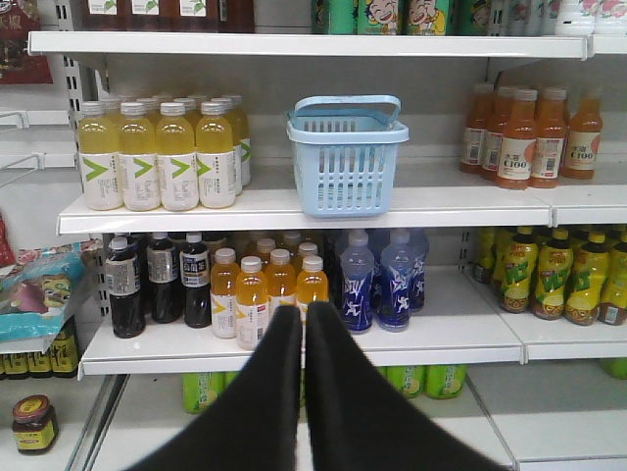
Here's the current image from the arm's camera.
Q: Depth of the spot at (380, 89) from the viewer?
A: 113.4 cm
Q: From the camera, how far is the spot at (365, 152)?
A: 78.0 cm
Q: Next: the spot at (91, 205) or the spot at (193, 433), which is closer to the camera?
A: the spot at (193, 433)
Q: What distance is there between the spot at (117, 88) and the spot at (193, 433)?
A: 116.7 cm
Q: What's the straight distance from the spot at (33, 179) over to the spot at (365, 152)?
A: 85.1 cm
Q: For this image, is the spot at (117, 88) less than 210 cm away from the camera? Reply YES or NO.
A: YES
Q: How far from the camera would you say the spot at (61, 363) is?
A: 123.7 cm
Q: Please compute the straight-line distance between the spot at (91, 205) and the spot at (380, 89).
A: 68.1 cm
